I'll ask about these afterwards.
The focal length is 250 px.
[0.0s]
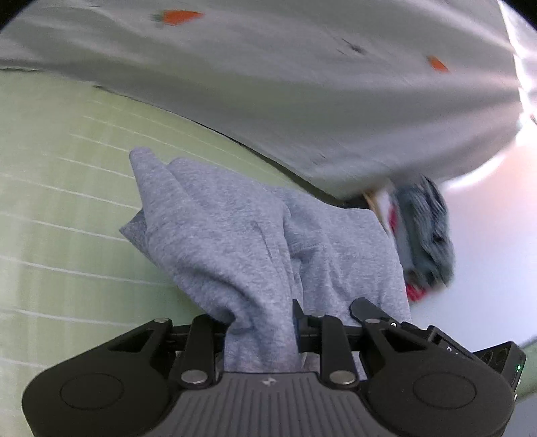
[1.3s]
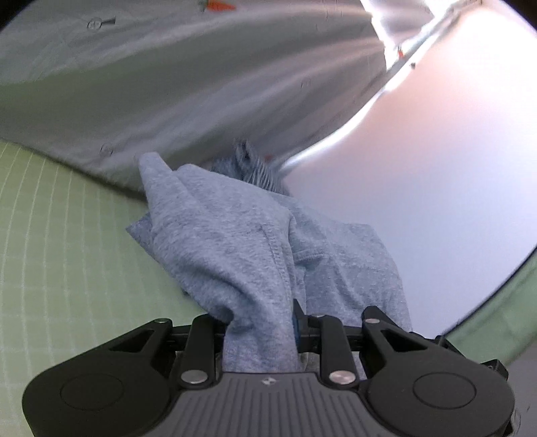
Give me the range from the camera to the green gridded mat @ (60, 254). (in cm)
28.5
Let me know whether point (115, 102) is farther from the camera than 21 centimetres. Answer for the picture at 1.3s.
yes
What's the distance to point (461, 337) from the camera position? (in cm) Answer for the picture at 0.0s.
58.6
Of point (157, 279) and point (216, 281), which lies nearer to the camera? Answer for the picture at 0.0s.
point (216, 281)
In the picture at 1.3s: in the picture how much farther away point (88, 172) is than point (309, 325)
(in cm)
33.9
